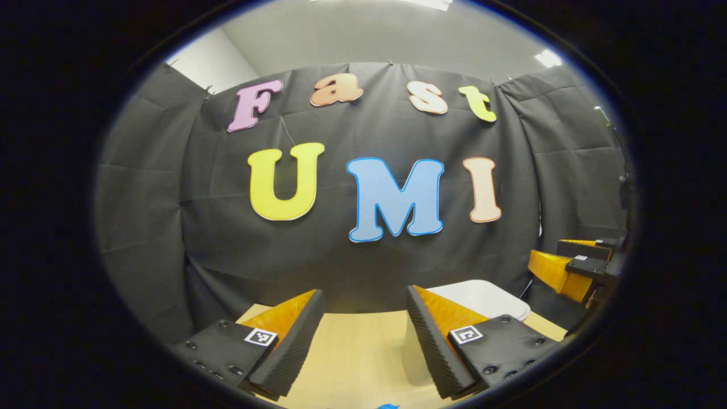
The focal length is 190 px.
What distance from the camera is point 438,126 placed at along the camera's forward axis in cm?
73.4

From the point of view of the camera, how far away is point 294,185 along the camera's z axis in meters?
0.698

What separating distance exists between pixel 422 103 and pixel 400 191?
540mm

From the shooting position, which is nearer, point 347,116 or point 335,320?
point 335,320

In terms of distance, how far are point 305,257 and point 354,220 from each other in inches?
10.19

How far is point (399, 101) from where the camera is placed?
730 millimetres

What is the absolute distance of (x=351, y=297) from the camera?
2.223 feet

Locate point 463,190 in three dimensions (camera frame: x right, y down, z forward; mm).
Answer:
(454, -94, 723)

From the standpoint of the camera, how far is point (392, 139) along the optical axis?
28.33 inches

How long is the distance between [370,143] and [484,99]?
2.871 feet

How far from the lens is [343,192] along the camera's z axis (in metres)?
0.695

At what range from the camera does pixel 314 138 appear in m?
0.707

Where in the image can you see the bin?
(483, 295)

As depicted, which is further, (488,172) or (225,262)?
(488,172)

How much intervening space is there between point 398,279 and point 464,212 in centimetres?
43.8

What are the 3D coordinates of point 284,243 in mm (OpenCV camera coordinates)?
(-315, 160, 672)

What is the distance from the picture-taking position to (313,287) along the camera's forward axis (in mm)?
671
